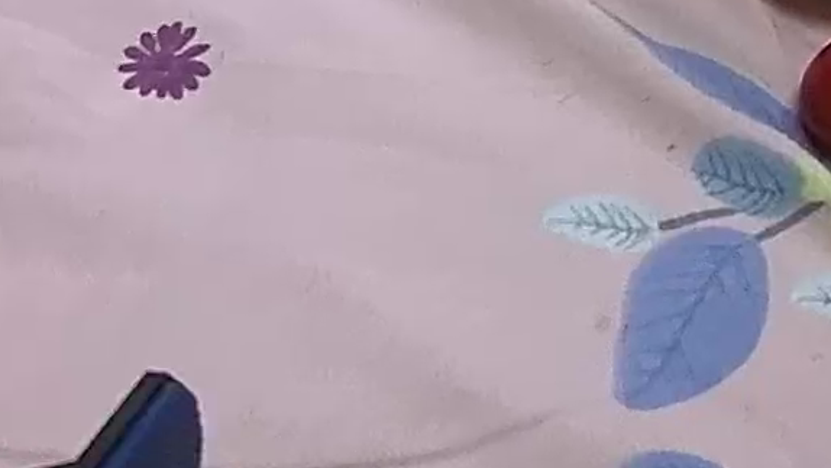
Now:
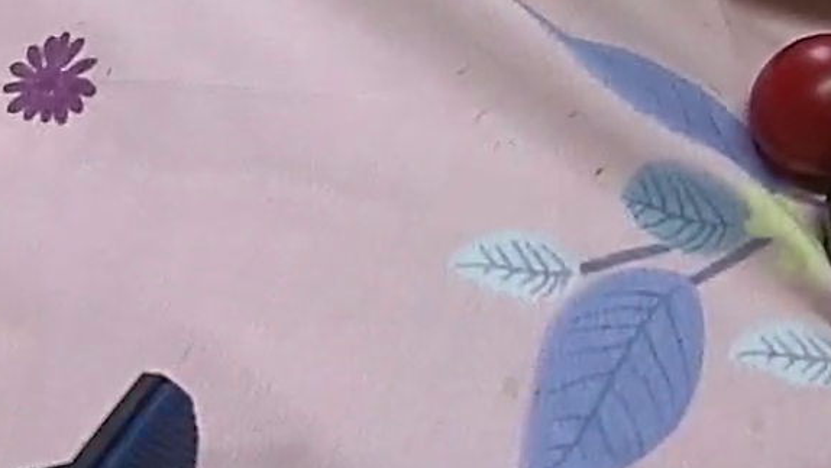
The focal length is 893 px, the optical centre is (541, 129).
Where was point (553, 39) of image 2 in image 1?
[628, 36]
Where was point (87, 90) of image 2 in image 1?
[202, 71]
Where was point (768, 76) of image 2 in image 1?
[814, 67]
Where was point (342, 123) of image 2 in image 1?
[442, 103]
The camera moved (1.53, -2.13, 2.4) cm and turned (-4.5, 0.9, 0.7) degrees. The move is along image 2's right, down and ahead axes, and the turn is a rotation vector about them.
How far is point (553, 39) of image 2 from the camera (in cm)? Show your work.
In image 1: (628, 36)
Lens distortion: small
Without the rotation = (628, 36) rotated by (4.5, -0.9, -0.7) degrees = (613, -36)
Parallax in y = -36 - 39 = -75 px
Pixels from centre = -36 - 129 = -165 px
Depth = (focal length × move down - pixels from centre × move ahead) / parallax = (893 × (-2.13) - (-165) × 2.4) / (-75) = (-1902.09 - (-396)) / (-75) = -1506.09 / (-75) = 20.1 cm
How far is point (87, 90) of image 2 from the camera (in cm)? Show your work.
In image 1: (202, 71)
Lens distortion: too large to triangulate
Depth by eye ≈ 18.5 cm
